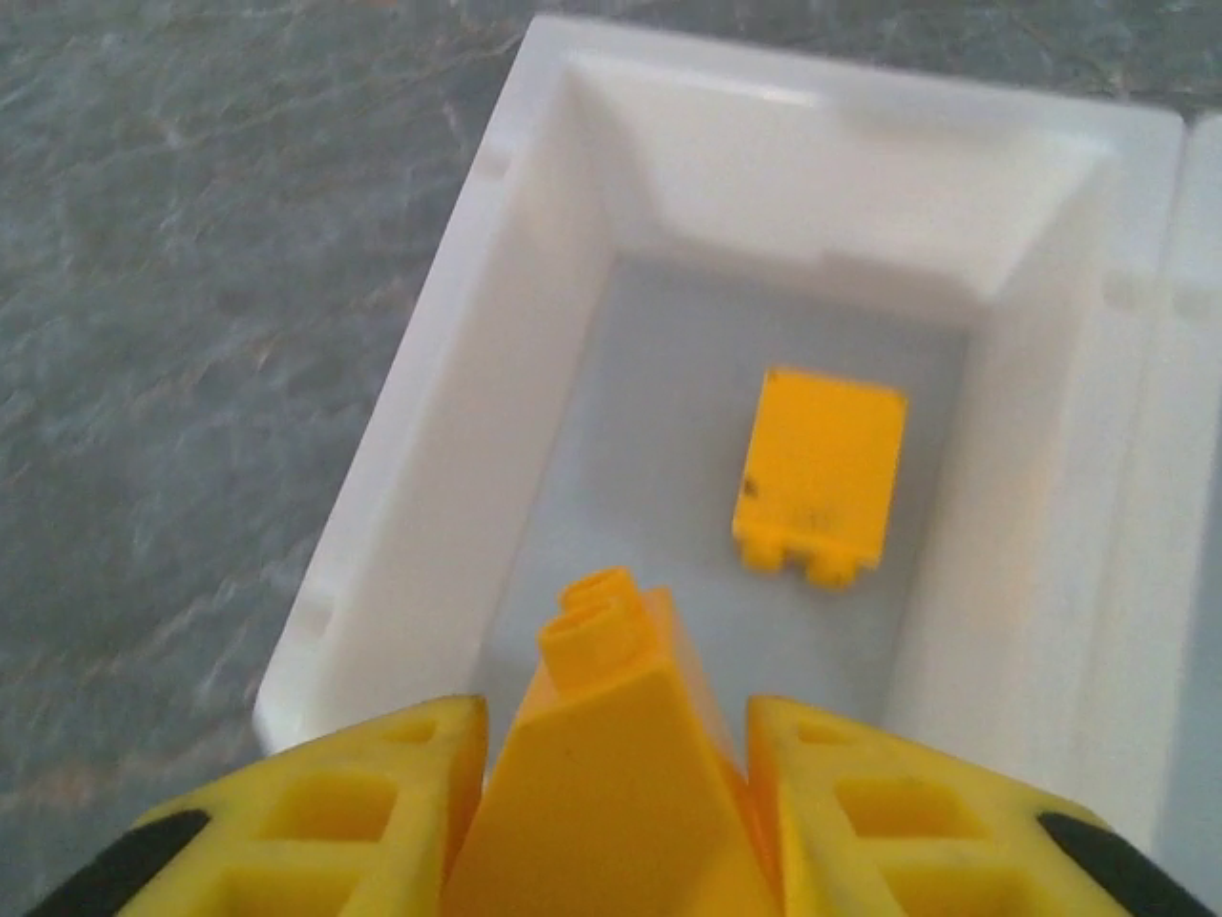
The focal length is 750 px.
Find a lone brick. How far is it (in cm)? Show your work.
Position in the image: (821, 474)
Edge pixels: (745, 466), (891, 493)
Size in pixels = √((891 − 745)² + (493 − 466)²) = 148 px
Actual size ≈ 3.1 cm
Distance = focal length × actual size ÷ size in pixels = 750 × 3.1 ÷ 148 = 15.7 cm
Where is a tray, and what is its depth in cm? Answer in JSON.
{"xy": [411, 478], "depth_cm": 13.3}
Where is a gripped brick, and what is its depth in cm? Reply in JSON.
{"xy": [611, 669], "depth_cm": 7.5}
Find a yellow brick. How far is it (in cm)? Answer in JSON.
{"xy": [621, 812], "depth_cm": 6.7}
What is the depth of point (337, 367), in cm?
22.4
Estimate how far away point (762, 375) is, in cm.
20.2
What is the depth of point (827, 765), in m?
0.072
